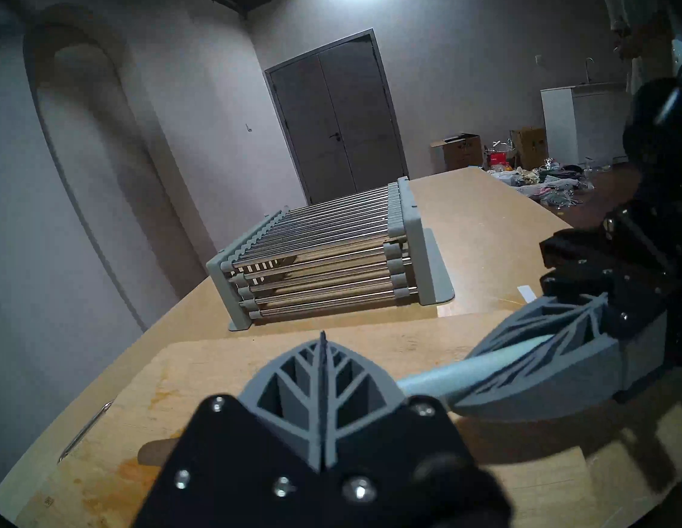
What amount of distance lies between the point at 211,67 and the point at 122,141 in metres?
1.714

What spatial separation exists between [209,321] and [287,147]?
4.278m

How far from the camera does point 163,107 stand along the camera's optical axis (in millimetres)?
1708

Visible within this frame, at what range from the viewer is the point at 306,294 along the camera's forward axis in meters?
0.311

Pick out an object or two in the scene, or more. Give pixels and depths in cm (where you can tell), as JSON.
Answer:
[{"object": "bamboo cutting board", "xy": [207, 375], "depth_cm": 24.9}, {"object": "grey slatted metal rack", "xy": [324, 254]}, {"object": "pale blue knife", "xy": [428, 376], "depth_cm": 10.9}]

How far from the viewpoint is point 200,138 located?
2050 mm

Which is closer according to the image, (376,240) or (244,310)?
(376,240)

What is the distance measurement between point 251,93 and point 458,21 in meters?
2.737

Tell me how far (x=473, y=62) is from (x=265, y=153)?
9.357ft

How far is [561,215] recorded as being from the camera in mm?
2035

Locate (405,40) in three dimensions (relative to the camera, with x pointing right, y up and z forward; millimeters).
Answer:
(829, 2825, 3385)

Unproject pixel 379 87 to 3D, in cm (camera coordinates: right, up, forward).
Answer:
(51.3, 232.4, 368.5)

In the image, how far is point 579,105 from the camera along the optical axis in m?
2.563

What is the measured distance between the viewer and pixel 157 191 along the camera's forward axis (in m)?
1.819

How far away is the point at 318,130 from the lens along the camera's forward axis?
160.24 inches

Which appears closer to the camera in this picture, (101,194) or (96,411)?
(96,411)

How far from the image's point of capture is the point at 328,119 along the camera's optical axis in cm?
397.9

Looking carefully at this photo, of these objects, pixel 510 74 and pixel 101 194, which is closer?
pixel 101 194
